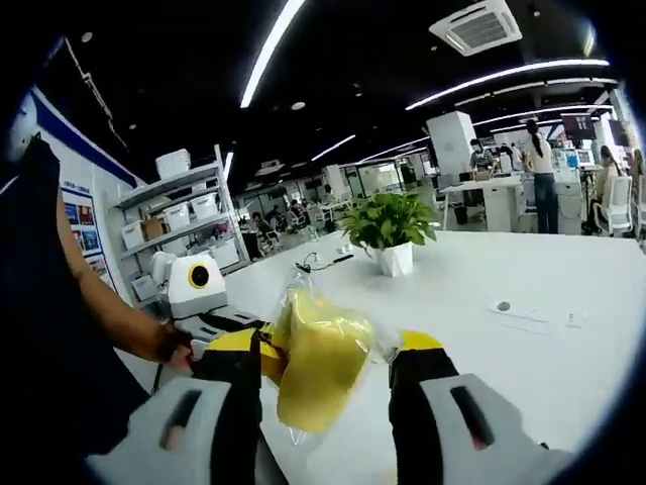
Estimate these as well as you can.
* **the spot at x=189, y=320 or the spot at x=369, y=269 nearer camera:** spot at x=189, y=320
* **the spot at x=482, y=188 camera distance (m):** 2.27
* **camera depth of the spot at x=354, y=85 (m):** 2.74
* **more distant of the spot at x=391, y=91 / the spot at x=445, y=107:** spot at x=445, y=107
